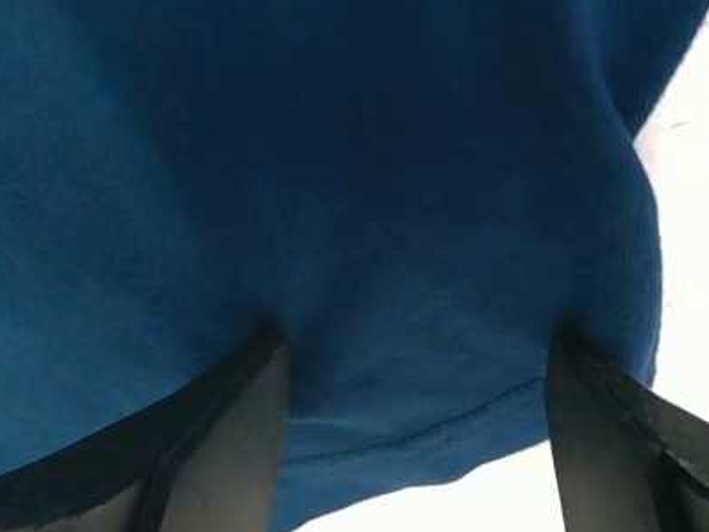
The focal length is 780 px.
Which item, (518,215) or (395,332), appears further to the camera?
(395,332)

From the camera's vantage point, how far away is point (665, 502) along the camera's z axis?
7.1 cm

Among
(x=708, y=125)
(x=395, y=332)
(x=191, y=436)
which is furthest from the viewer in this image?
(x=395, y=332)

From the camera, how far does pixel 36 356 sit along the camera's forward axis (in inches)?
5.71

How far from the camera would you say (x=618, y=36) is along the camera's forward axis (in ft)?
0.341

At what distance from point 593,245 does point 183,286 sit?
0.068 m

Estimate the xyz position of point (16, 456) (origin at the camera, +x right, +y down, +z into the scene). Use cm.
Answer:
(-6.9, 3.9, 16.6)

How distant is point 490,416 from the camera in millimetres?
158

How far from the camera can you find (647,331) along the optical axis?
13.8 cm

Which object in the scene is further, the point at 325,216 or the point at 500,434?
the point at 500,434

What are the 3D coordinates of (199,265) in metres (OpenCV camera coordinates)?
(-0.025, 0.000, 0.130)

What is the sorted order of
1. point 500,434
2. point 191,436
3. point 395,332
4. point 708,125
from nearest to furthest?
1. point 191,436
2. point 708,125
3. point 395,332
4. point 500,434

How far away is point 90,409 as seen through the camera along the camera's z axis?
0.154 meters

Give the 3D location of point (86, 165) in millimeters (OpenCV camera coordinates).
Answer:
(-38, -15, 116)

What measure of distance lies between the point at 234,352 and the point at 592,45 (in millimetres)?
74

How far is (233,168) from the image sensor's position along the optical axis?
4.63 inches

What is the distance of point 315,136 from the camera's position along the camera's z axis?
0.373ft

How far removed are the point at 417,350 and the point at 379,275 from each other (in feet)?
0.066

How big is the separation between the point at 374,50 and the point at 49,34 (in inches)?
1.64

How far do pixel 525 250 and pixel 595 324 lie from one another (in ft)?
0.072

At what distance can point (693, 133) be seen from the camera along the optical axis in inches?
4.66

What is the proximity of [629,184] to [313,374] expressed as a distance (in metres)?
0.067
